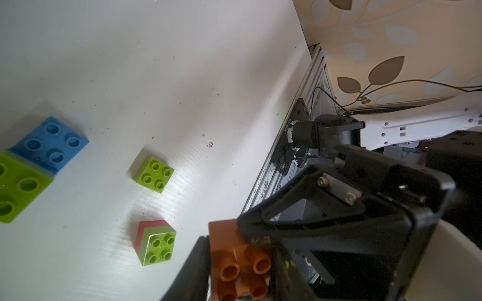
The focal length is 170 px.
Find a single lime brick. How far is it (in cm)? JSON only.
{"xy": [154, 173], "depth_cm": 20.0}
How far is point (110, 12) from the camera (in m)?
0.176
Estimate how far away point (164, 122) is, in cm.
22.1
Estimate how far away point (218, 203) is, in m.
0.291
